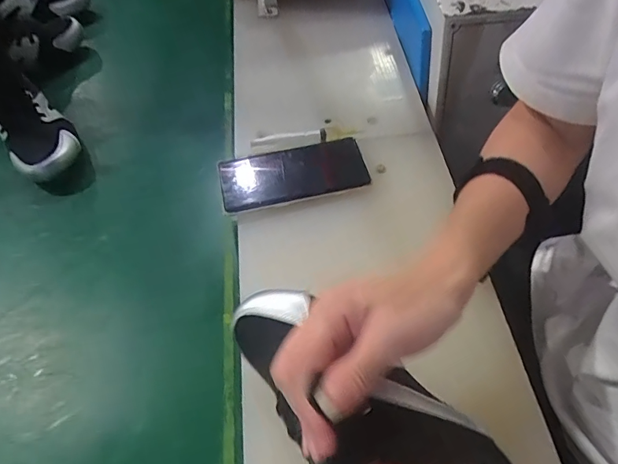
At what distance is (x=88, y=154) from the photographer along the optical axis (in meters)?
0.63

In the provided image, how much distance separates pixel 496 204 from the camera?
32.5 centimetres

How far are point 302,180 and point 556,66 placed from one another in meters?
0.26

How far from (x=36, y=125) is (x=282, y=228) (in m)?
0.38

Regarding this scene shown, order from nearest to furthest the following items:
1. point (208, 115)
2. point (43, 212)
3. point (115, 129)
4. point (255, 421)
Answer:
point (255, 421) → point (43, 212) → point (115, 129) → point (208, 115)

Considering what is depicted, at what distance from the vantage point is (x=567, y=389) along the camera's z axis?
0.40 meters

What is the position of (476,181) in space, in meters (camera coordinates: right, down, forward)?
(0.131, -0.040, 0.348)

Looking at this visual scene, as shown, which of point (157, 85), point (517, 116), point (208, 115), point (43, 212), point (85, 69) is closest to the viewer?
point (517, 116)

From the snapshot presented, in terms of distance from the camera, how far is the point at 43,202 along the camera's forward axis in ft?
1.85

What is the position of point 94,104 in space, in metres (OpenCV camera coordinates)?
(-0.333, -0.198, 0.691)

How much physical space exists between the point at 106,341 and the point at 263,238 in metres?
0.20

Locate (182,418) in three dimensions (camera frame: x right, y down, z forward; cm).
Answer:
(-11.6, 17.1, 41.0)

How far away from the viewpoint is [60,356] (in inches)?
17.77

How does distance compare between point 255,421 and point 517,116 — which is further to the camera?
point 517,116

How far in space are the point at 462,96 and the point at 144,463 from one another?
51.6 centimetres

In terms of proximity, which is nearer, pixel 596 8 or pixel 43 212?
pixel 596 8

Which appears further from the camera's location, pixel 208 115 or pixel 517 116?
pixel 208 115

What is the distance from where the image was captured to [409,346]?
24.3cm

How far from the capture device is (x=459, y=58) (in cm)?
51.4

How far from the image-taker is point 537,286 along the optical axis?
1.530 ft

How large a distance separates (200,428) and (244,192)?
0.770 ft

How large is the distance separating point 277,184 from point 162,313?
18.6 cm

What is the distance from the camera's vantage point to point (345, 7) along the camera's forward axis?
2.277 feet
